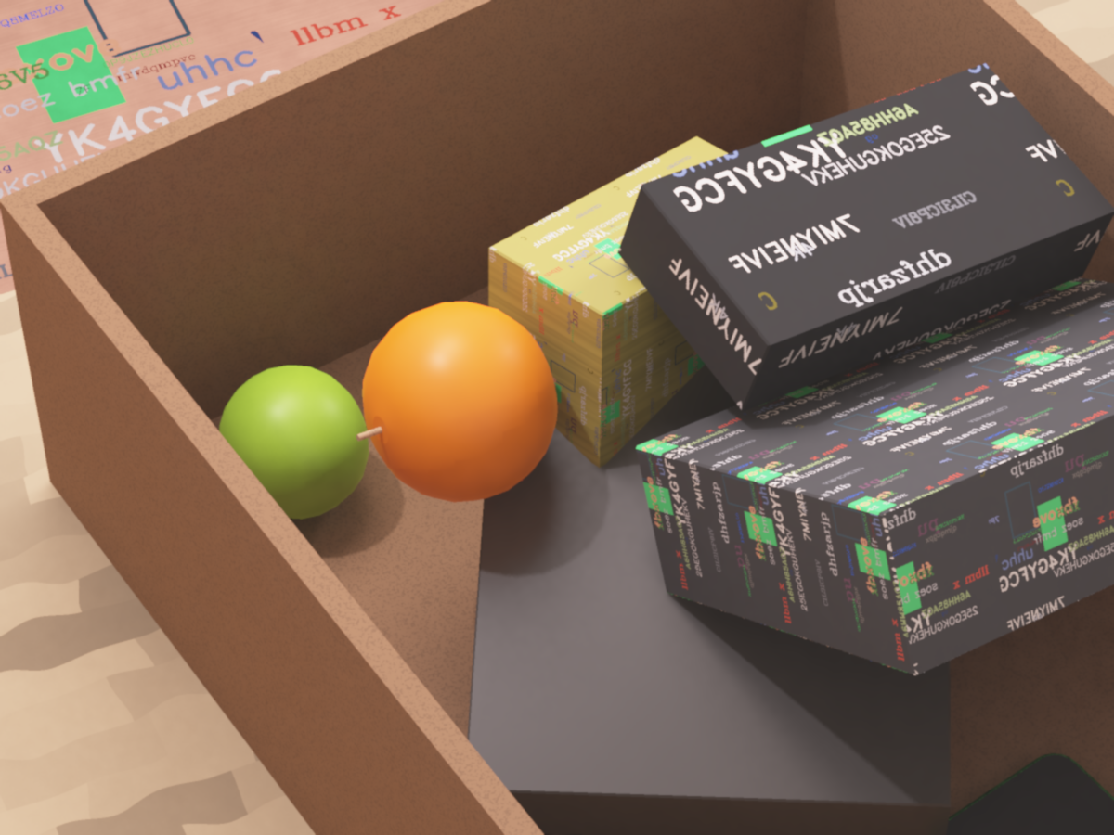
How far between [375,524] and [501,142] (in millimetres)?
175

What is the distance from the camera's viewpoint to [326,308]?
147.0cm

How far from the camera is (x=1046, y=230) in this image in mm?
1329

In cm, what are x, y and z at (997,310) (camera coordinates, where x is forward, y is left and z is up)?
(137.5, -17.8, 4.3)

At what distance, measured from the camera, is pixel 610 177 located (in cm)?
152.7

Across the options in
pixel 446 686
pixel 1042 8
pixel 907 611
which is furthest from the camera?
pixel 1042 8

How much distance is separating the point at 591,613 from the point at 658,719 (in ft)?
0.168

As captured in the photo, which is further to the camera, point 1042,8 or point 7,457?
point 1042,8

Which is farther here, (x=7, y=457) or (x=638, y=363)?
(x=7, y=457)

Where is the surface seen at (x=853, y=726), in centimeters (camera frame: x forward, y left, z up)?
(129.3, -11.3, -11.7)

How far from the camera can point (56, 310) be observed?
4.352 ft

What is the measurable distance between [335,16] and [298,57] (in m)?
0.057

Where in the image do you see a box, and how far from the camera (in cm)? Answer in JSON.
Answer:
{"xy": [862, 234], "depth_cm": 130.6}

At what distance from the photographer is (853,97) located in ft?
5.018

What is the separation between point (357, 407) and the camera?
1.419 m

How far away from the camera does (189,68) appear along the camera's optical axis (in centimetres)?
272.7

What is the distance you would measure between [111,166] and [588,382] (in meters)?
0.206

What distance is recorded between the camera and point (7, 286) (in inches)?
101.15
